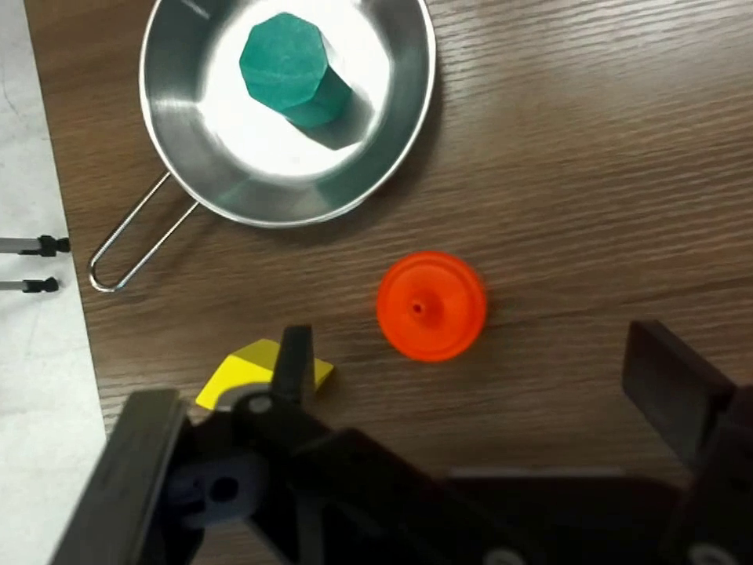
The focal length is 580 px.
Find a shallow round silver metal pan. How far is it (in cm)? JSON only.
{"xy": [276, 175], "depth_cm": 28.7}
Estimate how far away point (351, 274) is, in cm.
28.8
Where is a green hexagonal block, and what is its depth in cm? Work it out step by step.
Position in the image: (293, 81)
Opposite edges: (251, 96), (326, 55)
Size in the image = sqrt((326 - 251)^2 + (96 - 55)^2) = 85 px
True size: about 3.6 cm
Depth = focal length * true size / size in the image = 580 * 3.6 / 85 = 24.6 cm
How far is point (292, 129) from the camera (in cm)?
28.5
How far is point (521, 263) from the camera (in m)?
0.271
